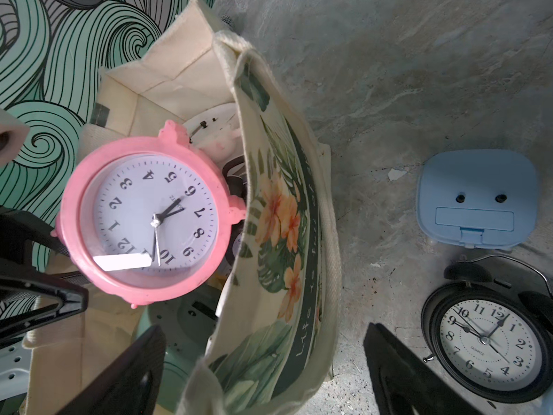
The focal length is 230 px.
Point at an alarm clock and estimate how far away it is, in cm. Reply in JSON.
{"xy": [151, 210], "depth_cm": 15.5}
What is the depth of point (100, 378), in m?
0.067
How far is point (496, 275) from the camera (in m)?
0.239
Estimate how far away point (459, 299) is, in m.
0.231
